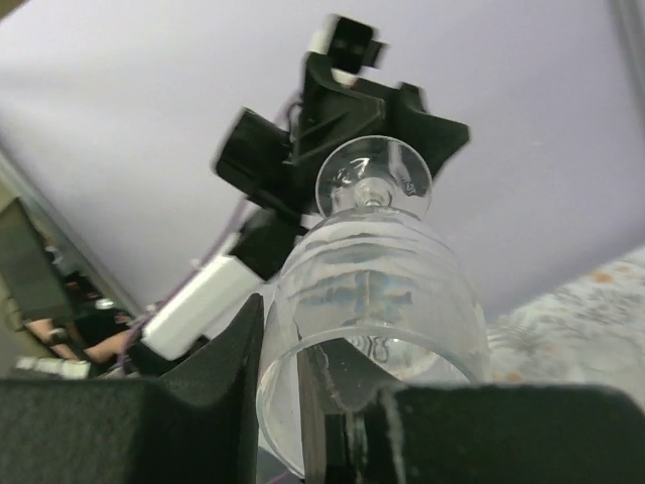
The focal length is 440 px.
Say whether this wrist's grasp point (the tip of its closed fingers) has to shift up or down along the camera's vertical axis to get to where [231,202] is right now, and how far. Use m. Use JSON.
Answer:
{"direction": "up", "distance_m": 0.095}

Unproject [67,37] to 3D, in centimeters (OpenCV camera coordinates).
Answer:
(-42.5, -34.0, 68.9)

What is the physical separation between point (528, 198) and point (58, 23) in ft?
2.926

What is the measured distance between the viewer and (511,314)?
89.8cm

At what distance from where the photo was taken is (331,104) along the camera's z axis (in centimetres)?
33.8

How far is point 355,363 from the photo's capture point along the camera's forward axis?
0.087 metres

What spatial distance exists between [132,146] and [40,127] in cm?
16.3

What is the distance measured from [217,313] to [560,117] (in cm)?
70.4

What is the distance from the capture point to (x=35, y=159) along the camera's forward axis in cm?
74.9

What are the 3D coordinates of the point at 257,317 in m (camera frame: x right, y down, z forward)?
(-0.018, 0.020, 0.117)

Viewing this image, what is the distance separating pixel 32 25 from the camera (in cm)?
67.8

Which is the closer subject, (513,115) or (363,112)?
(363,112)

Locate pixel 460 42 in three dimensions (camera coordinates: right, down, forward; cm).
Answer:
(22.9, -33.4, 75.3)

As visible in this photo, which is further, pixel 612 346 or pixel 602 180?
pixel 602 180

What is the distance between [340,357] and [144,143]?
0.770 meters

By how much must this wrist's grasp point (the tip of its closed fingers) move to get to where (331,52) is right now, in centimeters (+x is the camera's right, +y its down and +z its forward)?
(2.1, -19.1, 24.9)

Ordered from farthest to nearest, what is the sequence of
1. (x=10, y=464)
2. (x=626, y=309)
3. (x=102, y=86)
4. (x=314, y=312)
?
(x=626, y=309), (x=102, y=86), (x=314, y=312), (x=10, y=464)

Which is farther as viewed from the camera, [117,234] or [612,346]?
[117,234]

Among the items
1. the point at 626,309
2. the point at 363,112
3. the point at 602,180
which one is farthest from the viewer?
the point at 602,180

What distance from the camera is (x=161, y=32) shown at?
0.702 m

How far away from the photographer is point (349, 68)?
1.326ft

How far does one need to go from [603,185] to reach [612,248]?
0.142m

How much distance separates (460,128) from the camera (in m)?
0.316

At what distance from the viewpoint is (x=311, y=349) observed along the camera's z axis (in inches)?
3.81

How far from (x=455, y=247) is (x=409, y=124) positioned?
57.7 cm

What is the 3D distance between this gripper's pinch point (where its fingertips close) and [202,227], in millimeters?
716

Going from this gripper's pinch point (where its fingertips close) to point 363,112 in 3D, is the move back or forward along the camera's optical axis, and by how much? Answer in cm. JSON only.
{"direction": "forward", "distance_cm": 15.7}
